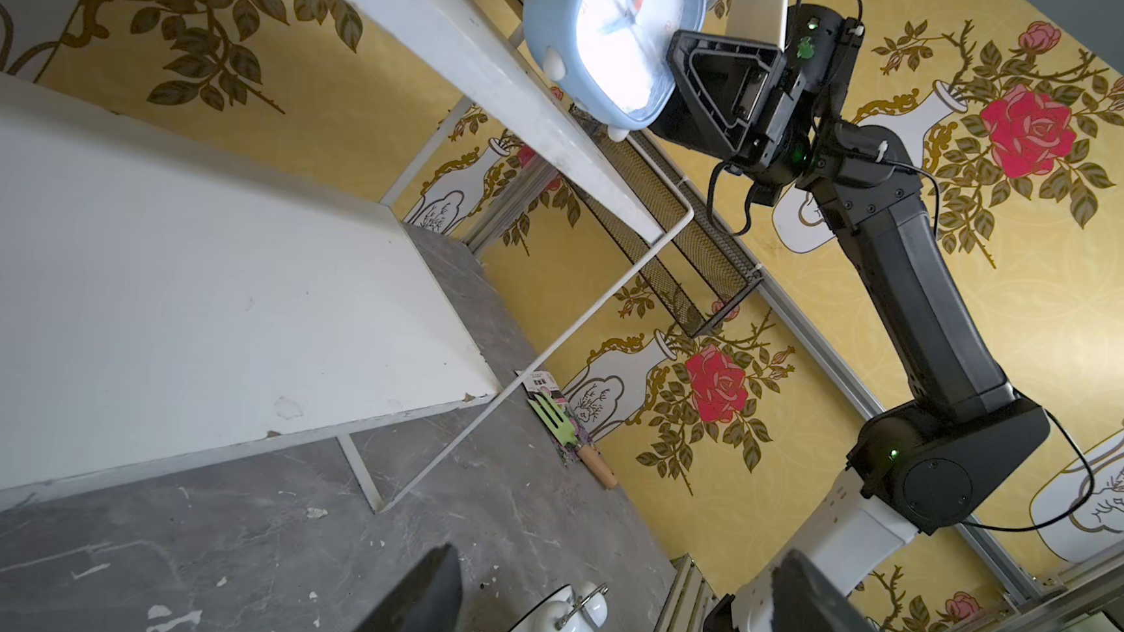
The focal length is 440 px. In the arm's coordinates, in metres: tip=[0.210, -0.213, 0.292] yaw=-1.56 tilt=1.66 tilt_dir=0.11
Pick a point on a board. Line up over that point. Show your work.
Board: pixel (453, 49)
Going straight down, the gripper lands: below the image
Gap right in the image ≈ -0.101 m
Gap up in the image ≈ 0.046 m
Image right, in the arm's axes = (cos(yaw), sin(yaw)) = (cos(-1.56), sin(-1.56)) = (0.011, -1.000)
Image up, in the arm's axes = (-sin(yaw), cos(yaw)) = (1.000, 0.011)
Move = gap right · image right + gap up · image up = -0.101 · (0.011, -1.000) + 0.046 · (1.000, 0.011) = (0.045, 0.102) m
Target = tip + move = (0.210, -0.213) + (0.045, 0.102) = (0.255, -0.111) m
Length of the move = √(0.045² + 0.102²) = 0.111 m
Lined up before moving (within 0.02 m)? 0.111 ≥ 0.02, so no
